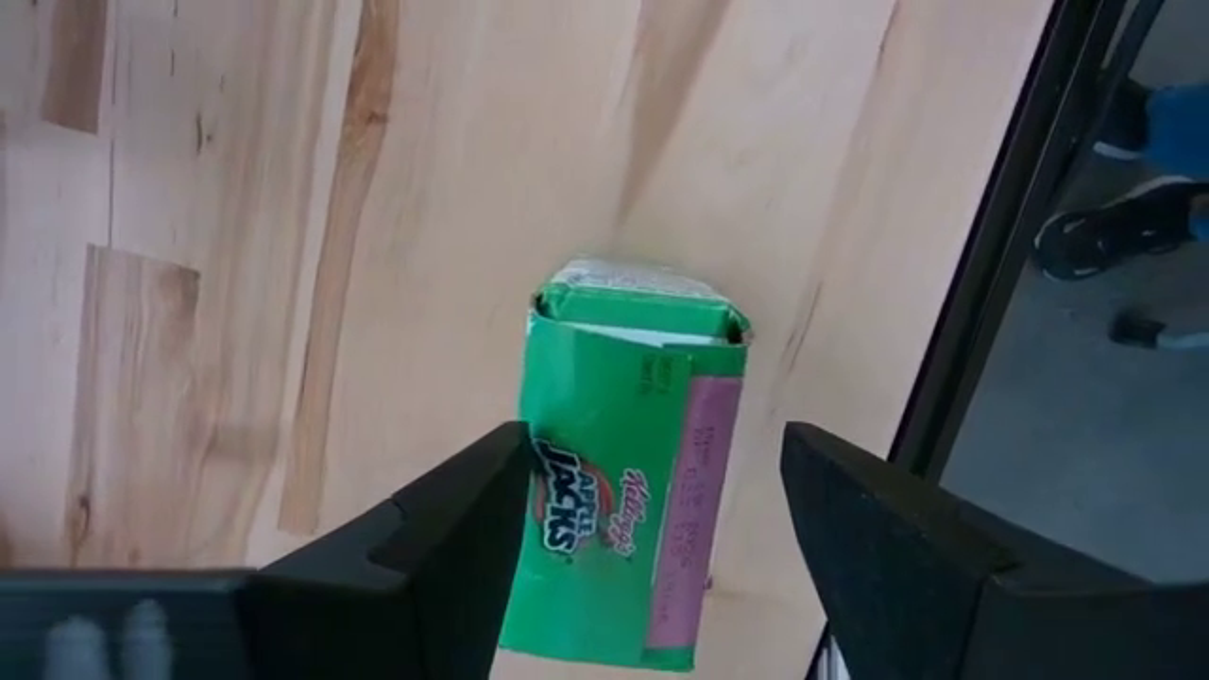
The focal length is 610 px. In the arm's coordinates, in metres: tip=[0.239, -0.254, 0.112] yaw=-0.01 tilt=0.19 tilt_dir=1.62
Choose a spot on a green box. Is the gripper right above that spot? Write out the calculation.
Green box: at (624, 493)
Where the gripper would land: (664, 451)
Offset right in the image ≈ -0.008 m
Offset up in the image ≈ -0.006 m
Image right, in the arm's axes = (cos(yaw), sin(yaw)) = (cos(-0.01), sin(-0.01)) = (1.000, -0.010)
Image up, in the arm's axes = (-sin(yaw), cos(yaw)) = (0.010, 1.000)
Move = offset right × image right + offset up × image up = -0.008 × (1.000, -0.010) + (-0.006) × (0.010, 1.000) = (-0.008, -0.006) m
Target = tip + move = (0.239, -0.254) + (-0.008, -0.006) = (0.231, -0.260) m
Length of the move = √((-0.008)² + (-0.006)²) = 0.010 m
Lined up (within 0.02 m)? 0.010 < 0.02, so yes
